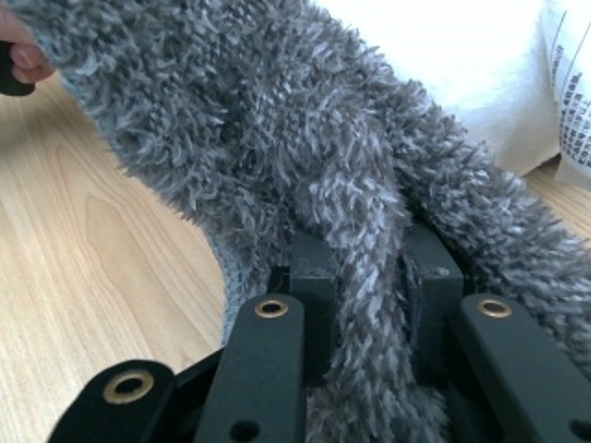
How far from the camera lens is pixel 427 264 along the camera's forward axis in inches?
2.98

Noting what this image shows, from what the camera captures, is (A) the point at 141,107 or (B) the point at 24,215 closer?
(A) the point at 141,107

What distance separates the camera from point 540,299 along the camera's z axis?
0.08m

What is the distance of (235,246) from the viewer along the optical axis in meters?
0.10

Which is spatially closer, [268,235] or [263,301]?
[263,301]

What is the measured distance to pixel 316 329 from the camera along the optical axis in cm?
7.6

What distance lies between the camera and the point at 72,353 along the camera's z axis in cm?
20.7

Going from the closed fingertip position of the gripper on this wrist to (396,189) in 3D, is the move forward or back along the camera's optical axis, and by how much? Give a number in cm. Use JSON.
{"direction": "back", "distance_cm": 2.5}

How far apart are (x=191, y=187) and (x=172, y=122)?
15 mm

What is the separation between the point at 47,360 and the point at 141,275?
0.194 ft

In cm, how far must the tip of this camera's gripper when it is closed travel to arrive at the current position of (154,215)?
16.3

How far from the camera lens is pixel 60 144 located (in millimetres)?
289

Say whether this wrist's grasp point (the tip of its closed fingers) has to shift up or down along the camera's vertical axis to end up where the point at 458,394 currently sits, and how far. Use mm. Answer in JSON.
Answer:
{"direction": "down", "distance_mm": 24}

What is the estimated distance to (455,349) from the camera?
0.07 m

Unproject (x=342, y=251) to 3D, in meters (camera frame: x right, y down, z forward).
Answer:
(0.010, 0.006, 0.082)

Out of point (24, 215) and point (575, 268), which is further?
point (24, 215)

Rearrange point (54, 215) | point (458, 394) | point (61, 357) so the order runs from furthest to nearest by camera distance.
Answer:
point (54, 215)
point (61, 357)
point (458, 394)

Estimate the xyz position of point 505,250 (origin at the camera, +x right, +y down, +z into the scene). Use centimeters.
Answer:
(4.4, 0.6, 8.1)

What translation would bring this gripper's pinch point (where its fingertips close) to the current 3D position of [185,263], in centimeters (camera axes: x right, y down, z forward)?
(-7.6, 1.6, 10.9)

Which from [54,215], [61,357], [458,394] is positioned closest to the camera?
[458,394]

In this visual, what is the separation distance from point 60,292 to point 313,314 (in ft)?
0.66

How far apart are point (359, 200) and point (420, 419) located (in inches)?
1.71

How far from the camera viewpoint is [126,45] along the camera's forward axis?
8.8 cm

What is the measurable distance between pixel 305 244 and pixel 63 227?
8.54 inches

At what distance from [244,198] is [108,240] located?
17.4 cm

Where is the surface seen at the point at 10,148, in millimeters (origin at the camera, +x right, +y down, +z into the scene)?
(-201, -52, 298)

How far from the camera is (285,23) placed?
0.09m
